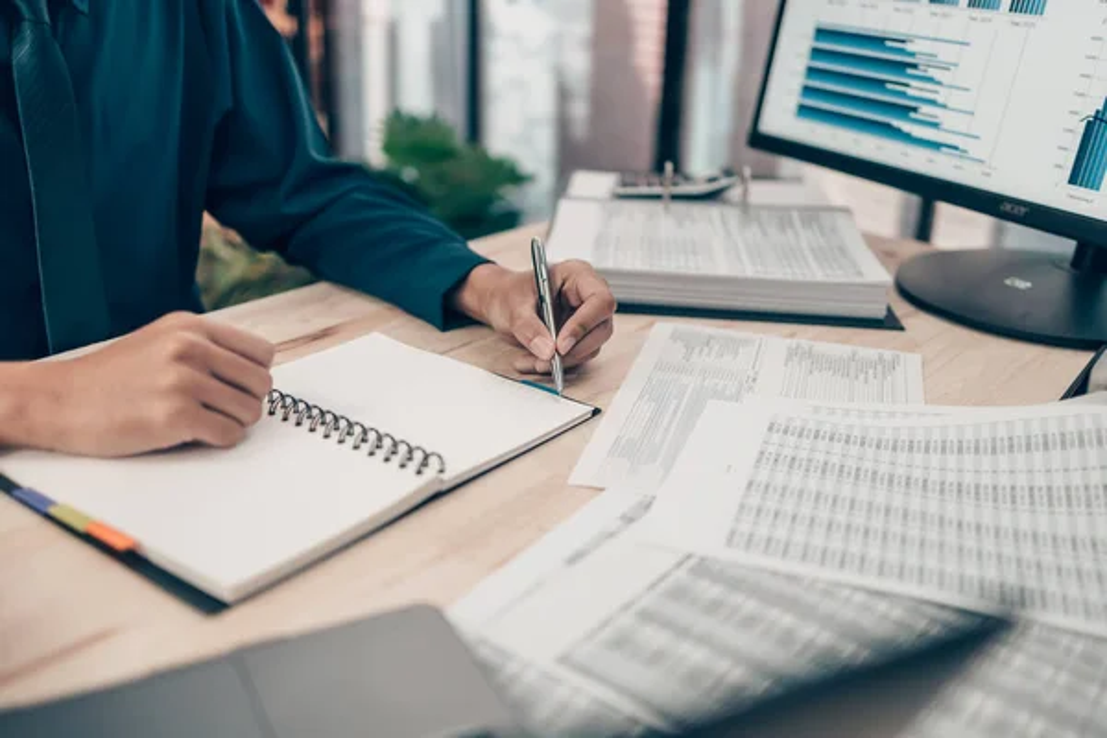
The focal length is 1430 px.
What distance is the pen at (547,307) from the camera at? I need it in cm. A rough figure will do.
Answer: 103
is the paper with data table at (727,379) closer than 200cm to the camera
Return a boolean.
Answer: true
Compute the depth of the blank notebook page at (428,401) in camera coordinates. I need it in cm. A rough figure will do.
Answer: 96
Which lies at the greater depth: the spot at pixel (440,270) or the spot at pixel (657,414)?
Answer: spot at pixel (440,270)
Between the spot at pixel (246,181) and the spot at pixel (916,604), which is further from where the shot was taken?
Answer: spot at pixel (246,181)
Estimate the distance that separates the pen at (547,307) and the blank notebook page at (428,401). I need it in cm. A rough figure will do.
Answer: 13
